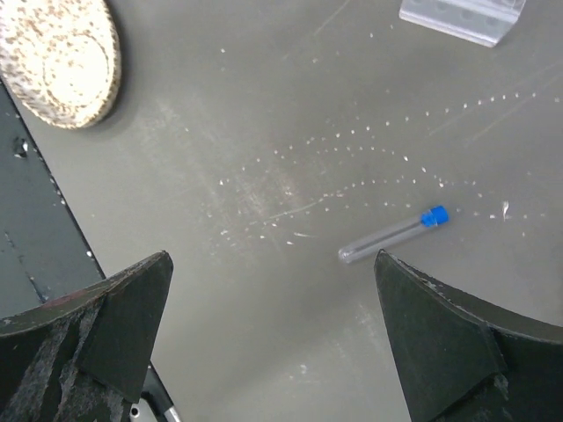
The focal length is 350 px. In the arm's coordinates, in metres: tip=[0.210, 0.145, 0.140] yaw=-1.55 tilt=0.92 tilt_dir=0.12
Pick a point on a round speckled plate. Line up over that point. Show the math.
Round speckled plate: at (59, 44)
Where the gripper would land: (296, 245)
Offset right in the picture ≈ -0.213 m
Offset up in the picture ≈ 0.177 m
Picture right, in the arm's axes = (cos(yaw), sin(yaw)) = (cos(-1.55), sin(-1.55)) = (0.021, -1.000)
Picture up, in the arm's axes = (-sin(yaw), cos(yaw)) = (1.000, 0.021)
Move = offset right × picture right + offset up × picture up = -0.213 × (0.021, -1.000) + 0.177 × (1.000, 0.021) = (0.173, 0.217) m
New position = tip + move = (0.210, 0.145) + (0.173, 0.217) = (0.383, 0.362) m
Distance to move = √(0.173² + 0.217²) = 0.278 m
Lined up already (within 0.02 m)? 0.278 ≥ 0.02, so no
